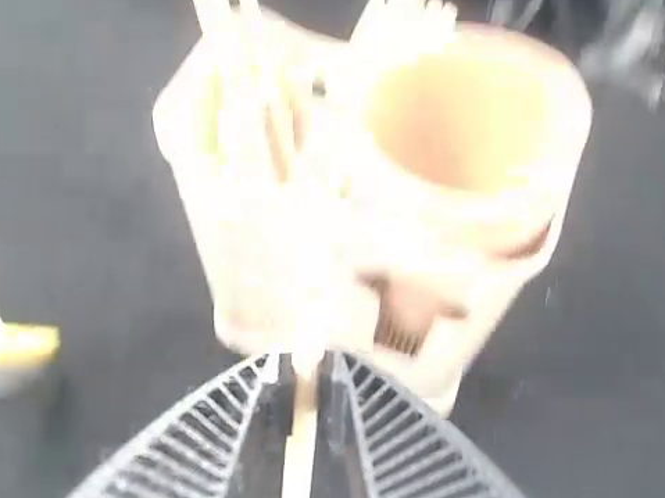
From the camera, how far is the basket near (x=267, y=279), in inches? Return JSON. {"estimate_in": 11.8}
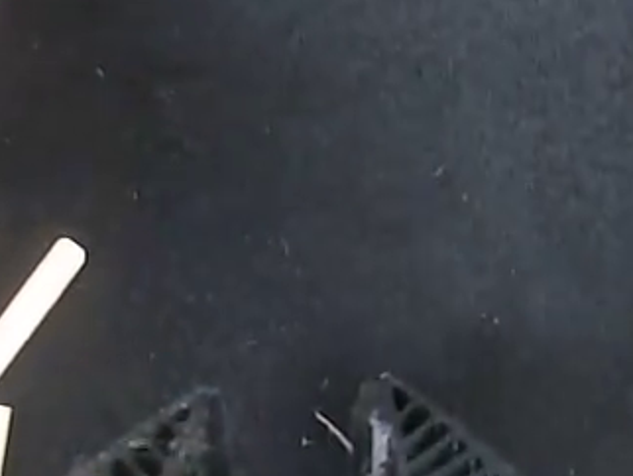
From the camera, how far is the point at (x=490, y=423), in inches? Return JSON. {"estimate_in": 5.9}
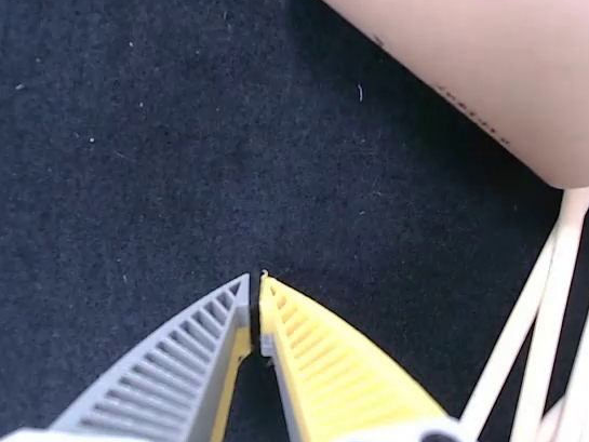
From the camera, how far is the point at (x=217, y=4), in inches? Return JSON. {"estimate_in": 6.7}
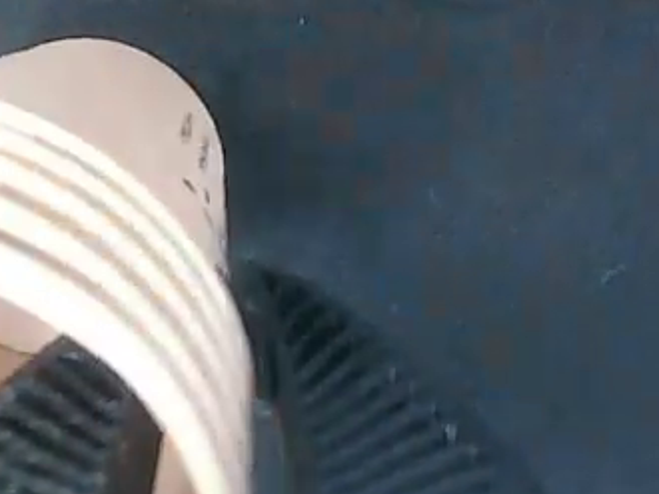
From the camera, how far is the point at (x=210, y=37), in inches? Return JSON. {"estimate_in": 6.8}
